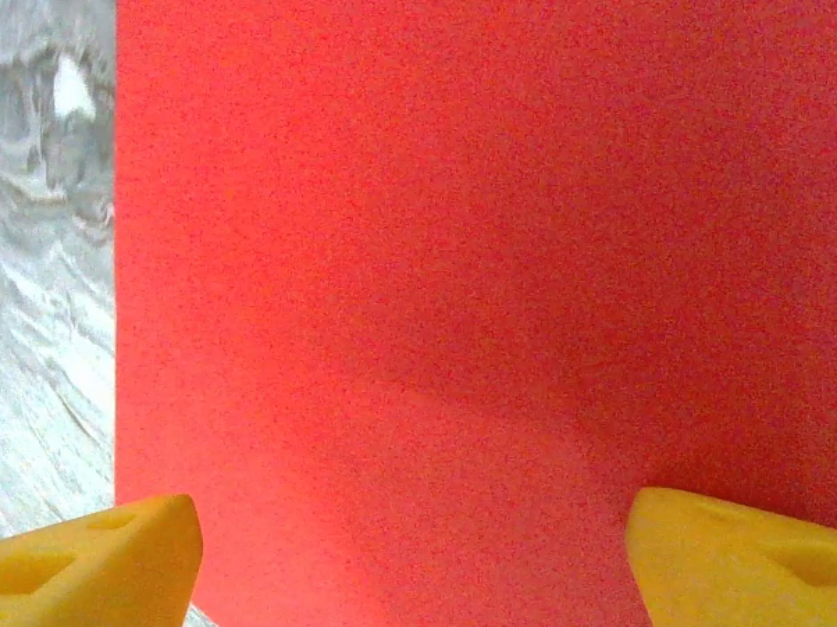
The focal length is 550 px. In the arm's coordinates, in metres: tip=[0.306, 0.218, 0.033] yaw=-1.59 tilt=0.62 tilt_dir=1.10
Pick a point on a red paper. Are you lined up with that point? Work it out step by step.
Red paper: at (453, 256)
Where the gripper would land if it went straight down: (469, 473)
Gap right in the image ≈ -0.002 m
Gap up in the image ≈ 0.043 m
Image right, in the arm's axes = (cos(yaw), sin(yaw)) = (cos(-1.59), sin(-1.59)) = (-0.019, -1.000)
Image up, in the arm's axes = (-sin(yaw), cos(yaw)) = (1.000, -0.019)
Move = gap right × image right + gap up × image up = -0.002 × (-0.019, -1.000) + 0.043 × (1.000, -0.019) = (0.043, 0.001) m
Target = tip + move = (0.306, 0.218) + (0.043, 0.001) = (0.349, 0.219) m
Distance to move = √(0.043² + 0.001²) = 0.043 m
Lined up (within 0.02 m)? 0.043 ≥ 0.02, so no
